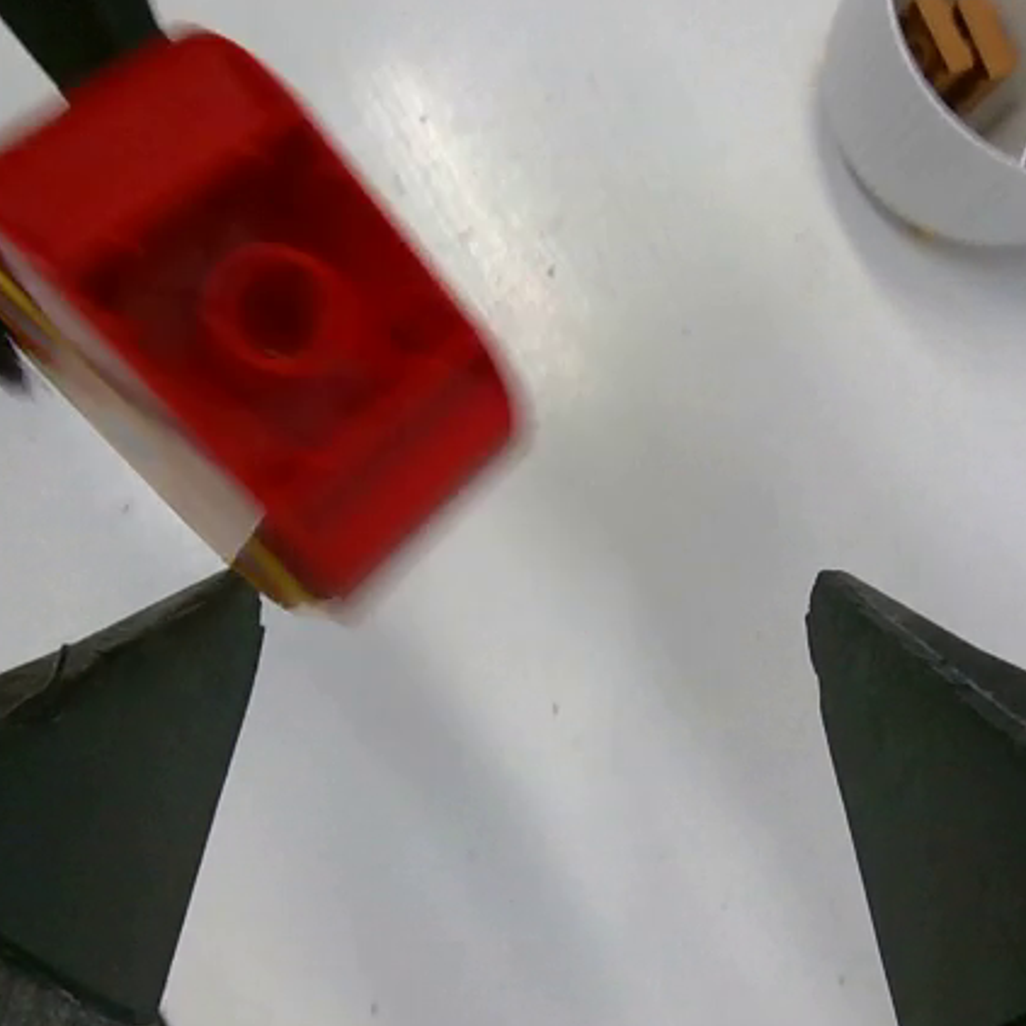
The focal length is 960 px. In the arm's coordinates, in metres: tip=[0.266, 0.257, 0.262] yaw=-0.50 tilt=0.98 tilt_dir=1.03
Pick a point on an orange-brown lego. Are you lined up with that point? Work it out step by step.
Orange-brown lego: pixel (956, 44)
Where the gripper would land if it went straight down: (521, 577)
Gap right in the picture: about 0.150 m
Gap up in the picture: about 0.188 m
Picture right, in the arm's axes = (cos(yaw), sin(yaw)) = (cos(-0.50), sin(-0.50)) = (0.878, -0.479)
Picture up, in the arm's axes = (-sin(yaw), cos(yaw)) = (0.479, 0.878)
Move = gap right * picture right + gap up * picture up = 0.150 * (0.878, -0.479) + 0.188 * (0.479, 0.878) = (0.222, 0.093) m
Target = tip + move = (0.266, 0.257) + (0.222, 0.093) = (0.488, 0.350) m
Length of the move = sqrt(0.222^2 + 0.093^2) = 0.241 m
Lined up (within 0.02 m)? 0.241 >= 0.02, so no
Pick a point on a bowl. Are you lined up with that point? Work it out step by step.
Bowl: pixel (935, 173)
Where the gripper would land if it went straight down: (521, 577)
Gap right in the picture: about 0.153 m
Gap up in the picture: about 0.152 m
Picture right, in the arm's axes = (cos(yaw), sin(yaw)) = (cos(-0.50), sin(-0.50)) = (0.878, -0.479)
Picture up, in the arm's axes = (-sin(yaw), cos(yaw)) = (0.479, 0.878)
Move = gap right * picture right + gap up * picture up = 0.153 * (0.878, -0.479) + 0.152 * (0.479, 0.878) = (0.207, 0.060) m
Target = tip + move = (0.266, 0.257) + (0.207, 0.060) = (0.473, 0.317) m
Length of the move = sqrt(0.207^2 + 0.060^2) = 0.216 m
Lined up (within 0.02 m)? 0.216 >= 0.02, so no
